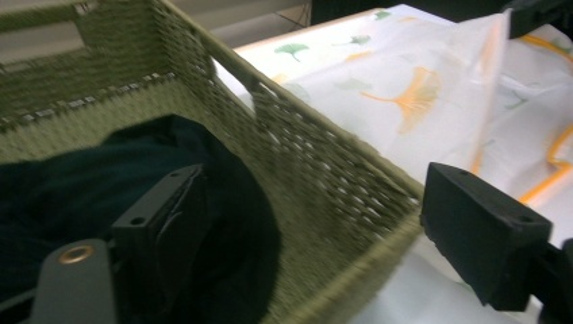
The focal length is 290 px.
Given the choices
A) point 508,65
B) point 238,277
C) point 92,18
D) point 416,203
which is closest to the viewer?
point 416,203

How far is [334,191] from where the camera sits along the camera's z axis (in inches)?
7.92

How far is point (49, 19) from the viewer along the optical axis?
0.293 m

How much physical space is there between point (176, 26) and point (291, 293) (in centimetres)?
28.7

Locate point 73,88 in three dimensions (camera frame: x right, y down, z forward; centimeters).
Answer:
(-25.2, -8.7, 34.4)

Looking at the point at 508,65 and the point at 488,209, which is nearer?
the point at 488,209

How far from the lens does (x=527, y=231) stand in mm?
62

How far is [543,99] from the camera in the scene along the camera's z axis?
409 mm

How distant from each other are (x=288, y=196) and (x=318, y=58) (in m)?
0.279

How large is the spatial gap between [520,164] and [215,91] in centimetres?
34.2

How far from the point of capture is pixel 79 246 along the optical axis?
62mm

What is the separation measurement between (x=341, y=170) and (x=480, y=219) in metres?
0.113

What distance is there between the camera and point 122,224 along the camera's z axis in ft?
0.206

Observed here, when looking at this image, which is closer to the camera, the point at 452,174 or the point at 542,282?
the point at 542,282

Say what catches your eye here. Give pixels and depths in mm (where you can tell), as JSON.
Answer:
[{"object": "garment", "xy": [87, 176]}, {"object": "basket wall", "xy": [325, 155], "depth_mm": 191}]

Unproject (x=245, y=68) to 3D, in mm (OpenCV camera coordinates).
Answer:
(-31, -72, 223)

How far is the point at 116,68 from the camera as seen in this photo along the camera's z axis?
0.360 m

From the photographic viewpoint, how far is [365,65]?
1.487 ft
